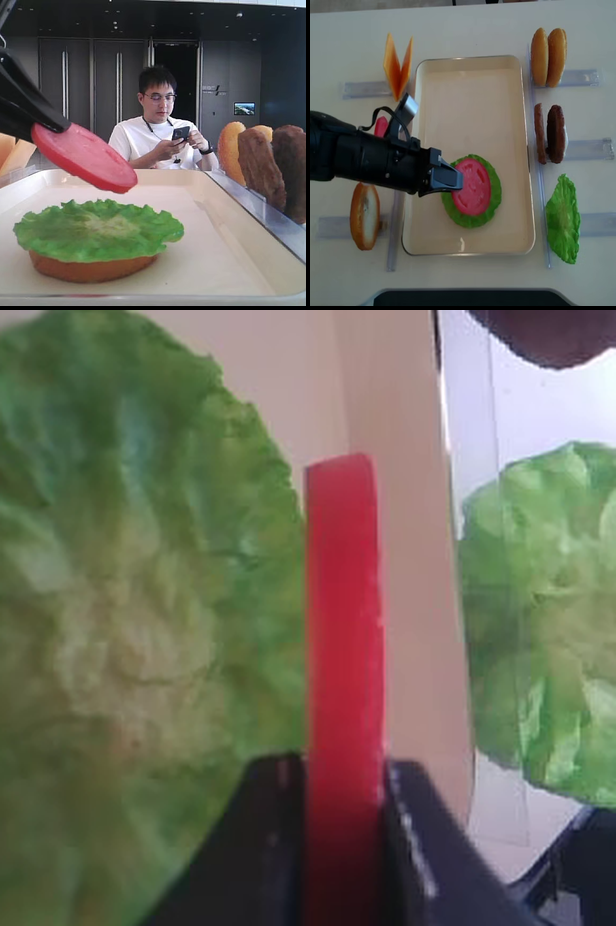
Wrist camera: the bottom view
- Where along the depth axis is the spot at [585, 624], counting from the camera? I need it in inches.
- ~12.4 inches
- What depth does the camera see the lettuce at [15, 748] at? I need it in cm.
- ~17.0 centimetres
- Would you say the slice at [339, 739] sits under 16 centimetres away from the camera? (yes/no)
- Yes
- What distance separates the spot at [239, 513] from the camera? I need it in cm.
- ~20.7 centimetres
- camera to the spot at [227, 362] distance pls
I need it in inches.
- ~9.1 inches
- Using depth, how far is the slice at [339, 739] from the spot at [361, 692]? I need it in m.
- ~0.005 metres
